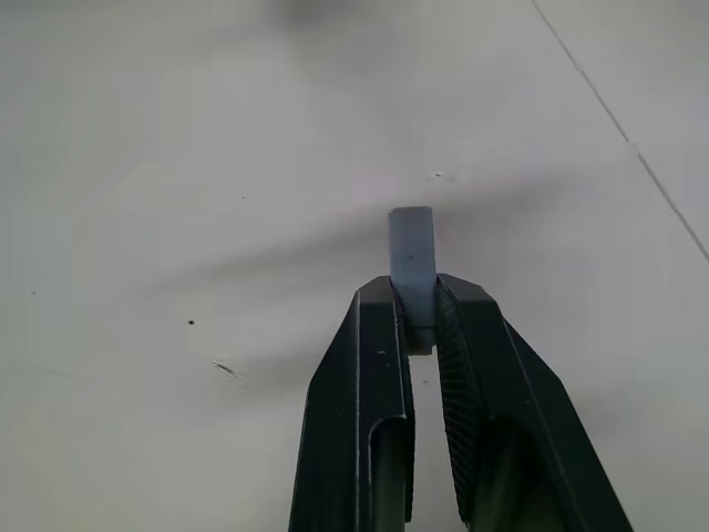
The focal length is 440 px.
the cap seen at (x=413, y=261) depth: 9.3 cm.
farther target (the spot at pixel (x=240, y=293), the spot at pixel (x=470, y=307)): The spot at pixel (x=240, y=293).
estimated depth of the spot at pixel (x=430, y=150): 20.8 cm.
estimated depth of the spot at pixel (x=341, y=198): 18.7 cm.
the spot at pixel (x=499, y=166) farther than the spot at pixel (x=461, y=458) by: 14.3 cm.
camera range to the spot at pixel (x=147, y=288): 15.7 cm.
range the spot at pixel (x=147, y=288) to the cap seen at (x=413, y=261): 10.7 cm.
